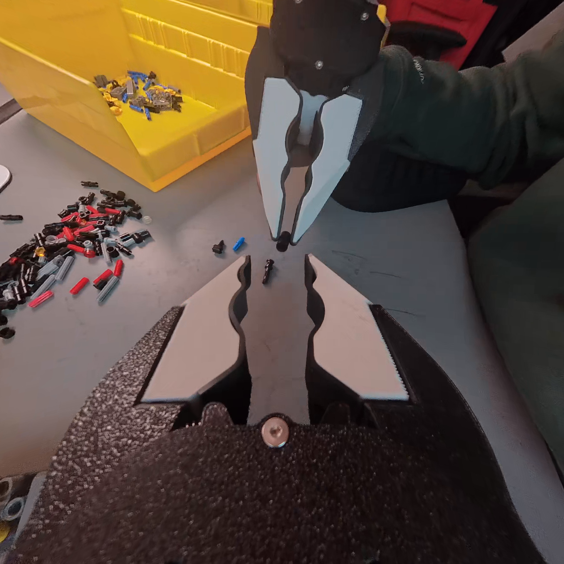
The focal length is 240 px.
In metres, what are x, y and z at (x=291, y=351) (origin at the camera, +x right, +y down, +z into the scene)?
(0.007, 0.053, 0.181)

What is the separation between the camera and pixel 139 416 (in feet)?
0.191

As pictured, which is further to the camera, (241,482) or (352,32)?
(352,32)

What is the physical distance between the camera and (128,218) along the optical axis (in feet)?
0.791

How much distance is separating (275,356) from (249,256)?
8.4 centimetres

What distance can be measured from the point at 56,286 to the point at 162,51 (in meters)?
0.381

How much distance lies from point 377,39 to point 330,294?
17.3 cm

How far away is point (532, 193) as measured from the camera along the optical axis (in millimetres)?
195

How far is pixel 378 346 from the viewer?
78mm

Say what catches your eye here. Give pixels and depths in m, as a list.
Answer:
- blue pin (238, 244): 0.226 m
- green sleeve (476, 116): 0.258 m
- yellow bin (158, 100): 0.347 m
- black pin (267, 271): 0.211 m

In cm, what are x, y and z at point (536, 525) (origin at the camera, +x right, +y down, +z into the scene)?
(14.6, 14.0, 13.6)

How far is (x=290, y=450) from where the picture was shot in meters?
0.050

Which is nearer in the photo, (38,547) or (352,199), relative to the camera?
(38,547)

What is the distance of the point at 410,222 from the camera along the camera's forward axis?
0.265 m

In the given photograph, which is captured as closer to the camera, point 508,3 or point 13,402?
point 13,402

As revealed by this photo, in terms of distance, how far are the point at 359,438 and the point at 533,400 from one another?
0.177 m

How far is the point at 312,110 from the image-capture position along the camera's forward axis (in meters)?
0.176

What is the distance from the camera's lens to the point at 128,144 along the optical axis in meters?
0.205
